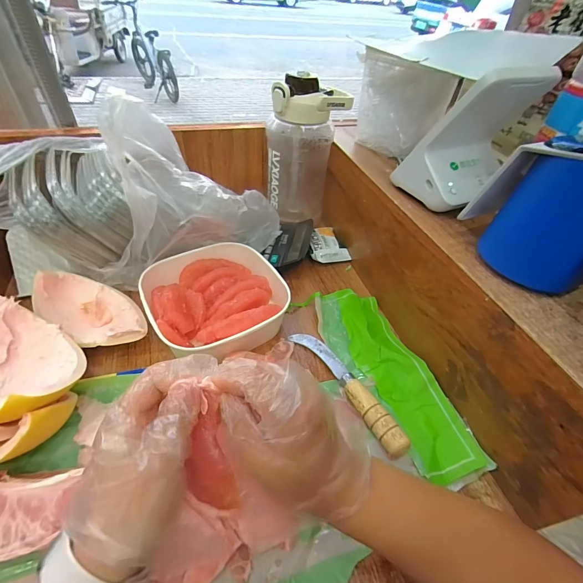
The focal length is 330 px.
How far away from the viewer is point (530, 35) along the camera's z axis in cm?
45.1

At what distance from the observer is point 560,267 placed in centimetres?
27.7

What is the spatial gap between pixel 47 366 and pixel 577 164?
0.50 m

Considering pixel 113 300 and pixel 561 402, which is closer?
pixel 561 402

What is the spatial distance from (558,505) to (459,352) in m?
0.14

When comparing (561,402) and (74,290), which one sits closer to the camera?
(561,402)

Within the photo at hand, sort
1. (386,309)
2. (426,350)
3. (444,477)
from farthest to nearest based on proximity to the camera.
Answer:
(386,309) → (426,350) → (444,477)

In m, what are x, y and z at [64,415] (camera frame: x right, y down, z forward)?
(-0.214, 0.116, 0.306)

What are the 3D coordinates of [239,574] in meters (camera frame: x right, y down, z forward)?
(-0.040, 0.219, 0.251)

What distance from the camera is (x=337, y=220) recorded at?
581 millimetres

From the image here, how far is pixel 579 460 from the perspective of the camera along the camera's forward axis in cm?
23.9

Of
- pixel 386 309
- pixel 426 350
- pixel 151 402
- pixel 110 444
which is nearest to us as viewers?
pixel 110 444

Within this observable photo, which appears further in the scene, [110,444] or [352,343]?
[352,343]

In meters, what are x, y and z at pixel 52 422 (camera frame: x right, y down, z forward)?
(-0.213, 0.117, 0.291)

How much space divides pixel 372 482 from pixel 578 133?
346mm

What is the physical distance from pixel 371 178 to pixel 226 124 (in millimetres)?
276

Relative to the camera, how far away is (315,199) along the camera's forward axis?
1.906 feet

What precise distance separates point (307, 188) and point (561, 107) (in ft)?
1.10

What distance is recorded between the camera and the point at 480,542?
0.22 m

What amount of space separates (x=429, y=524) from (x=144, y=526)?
0.18 meters

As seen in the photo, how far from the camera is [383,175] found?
1.459 ft

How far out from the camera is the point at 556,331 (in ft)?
0.86

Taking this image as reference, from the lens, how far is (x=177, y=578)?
24.9 centimetres
